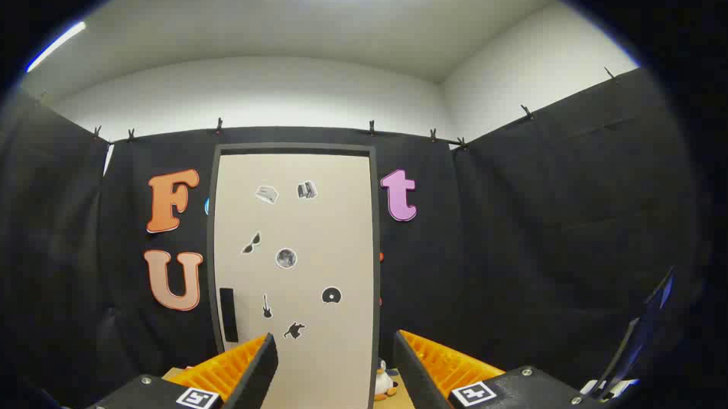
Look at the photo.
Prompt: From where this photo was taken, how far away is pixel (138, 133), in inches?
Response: 38.2 in

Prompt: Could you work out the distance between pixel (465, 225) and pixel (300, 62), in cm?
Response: 177.7 cm

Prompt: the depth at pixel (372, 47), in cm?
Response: 167.9 cm

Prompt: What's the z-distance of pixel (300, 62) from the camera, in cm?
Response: 164.2 cm

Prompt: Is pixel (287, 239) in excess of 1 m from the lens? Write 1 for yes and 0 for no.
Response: 0

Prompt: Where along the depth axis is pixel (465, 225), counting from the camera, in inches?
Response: 48.6 in

